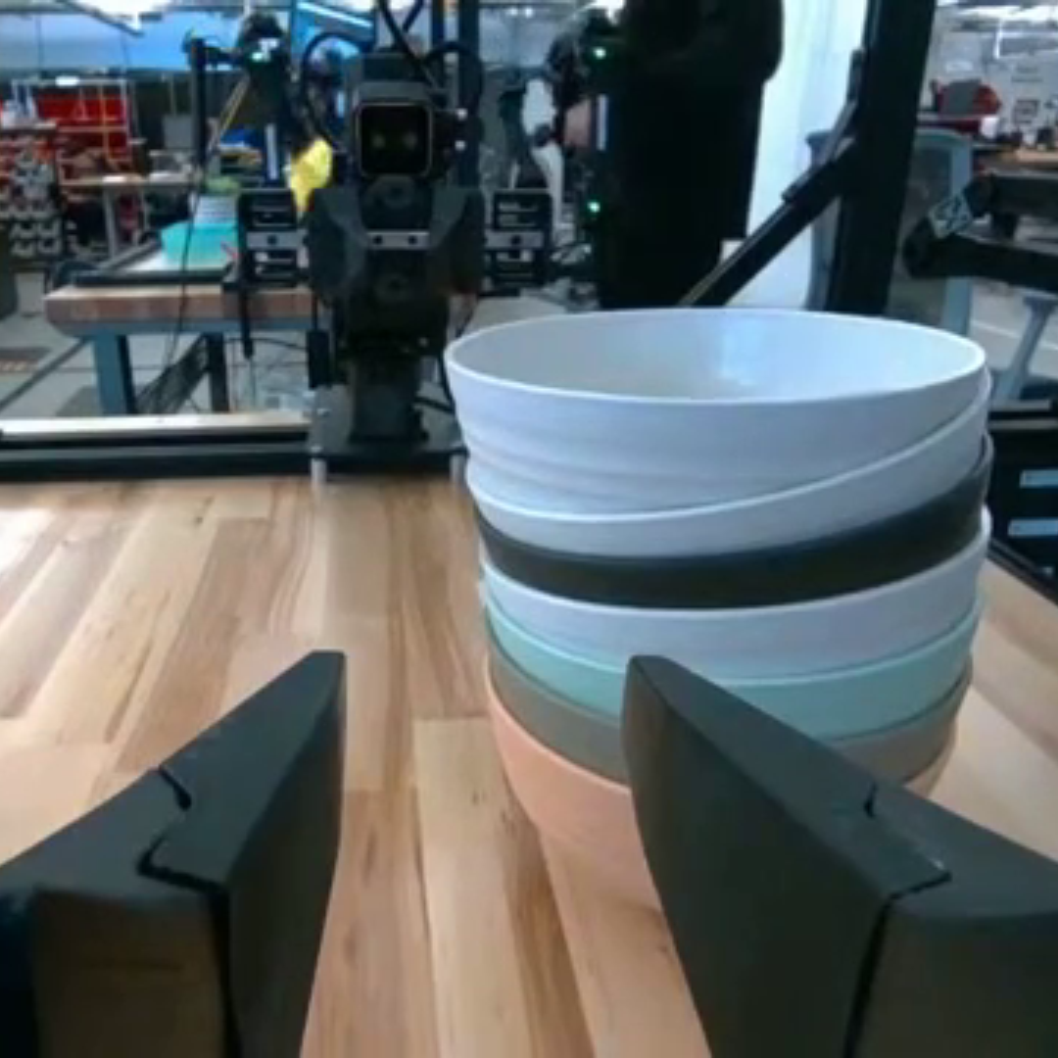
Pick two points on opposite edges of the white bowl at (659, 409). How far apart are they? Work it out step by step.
True size ≈ 12.9 cm
Edge pixels: (459, 420), (973, 394)
Size in the image = √((973 - 459)² + (420 - 394)²) = 515 px
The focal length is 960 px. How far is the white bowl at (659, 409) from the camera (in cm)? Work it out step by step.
Depth = focal length × true size / size in the image = 960 × 12.9 / 515 = 24.0 cm
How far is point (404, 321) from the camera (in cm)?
71.1
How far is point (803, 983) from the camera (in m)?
0.07
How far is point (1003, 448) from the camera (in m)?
0.75
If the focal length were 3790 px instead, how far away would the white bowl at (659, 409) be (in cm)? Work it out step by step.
Depth = focal length × true size / size in the image = 3790 × 12.9 / 515 = 94.9 cm
